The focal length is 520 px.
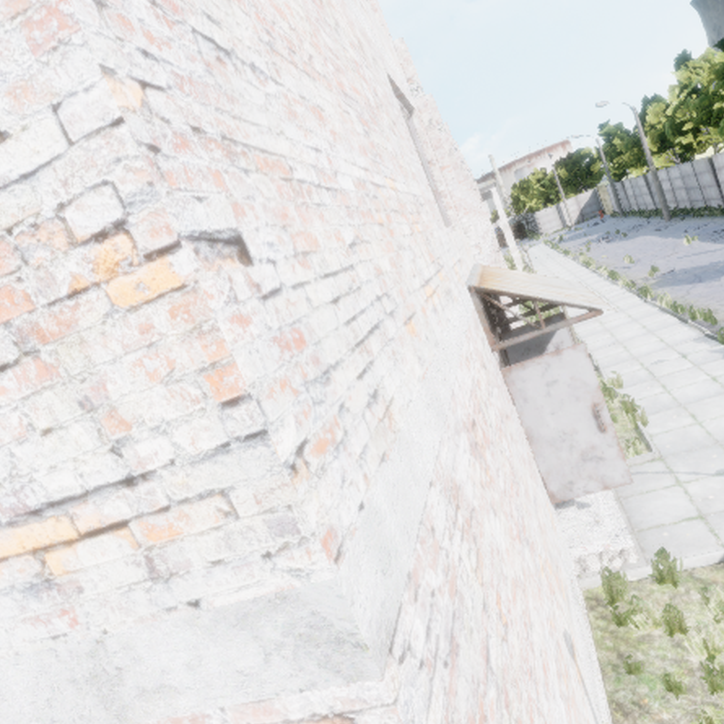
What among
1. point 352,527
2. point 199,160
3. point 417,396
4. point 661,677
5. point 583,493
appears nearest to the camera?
point 199,160

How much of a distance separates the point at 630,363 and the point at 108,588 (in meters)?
15.7

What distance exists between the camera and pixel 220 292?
1.25 metres

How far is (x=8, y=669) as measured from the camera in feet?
5.55

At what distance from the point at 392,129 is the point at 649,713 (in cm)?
663

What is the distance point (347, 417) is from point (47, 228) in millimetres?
957

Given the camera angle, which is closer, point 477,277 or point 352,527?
point 352,527

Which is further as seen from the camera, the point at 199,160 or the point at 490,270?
the point at 490,270

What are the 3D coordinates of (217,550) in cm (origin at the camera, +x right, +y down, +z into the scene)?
(-37, 48, 138)

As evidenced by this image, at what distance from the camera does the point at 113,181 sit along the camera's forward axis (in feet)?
3.84

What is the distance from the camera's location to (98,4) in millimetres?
1179

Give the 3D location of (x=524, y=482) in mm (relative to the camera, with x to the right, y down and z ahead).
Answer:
(1737, 1268, 5476)

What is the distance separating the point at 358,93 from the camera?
4010 millimetres

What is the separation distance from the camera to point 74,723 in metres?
1.69

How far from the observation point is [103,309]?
1.27 meters

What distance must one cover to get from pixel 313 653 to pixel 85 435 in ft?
2.66

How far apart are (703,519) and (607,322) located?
13146mm

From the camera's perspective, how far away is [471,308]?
638cm

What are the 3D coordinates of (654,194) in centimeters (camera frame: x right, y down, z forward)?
(2662, -1524, 4516)

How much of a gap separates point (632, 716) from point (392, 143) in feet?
20.9

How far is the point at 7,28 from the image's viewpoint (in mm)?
1136

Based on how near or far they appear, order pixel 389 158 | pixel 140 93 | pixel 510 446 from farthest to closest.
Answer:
pixel 510 446, pixel 389 158, pixel 140 93

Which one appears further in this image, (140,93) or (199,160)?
(199,160)
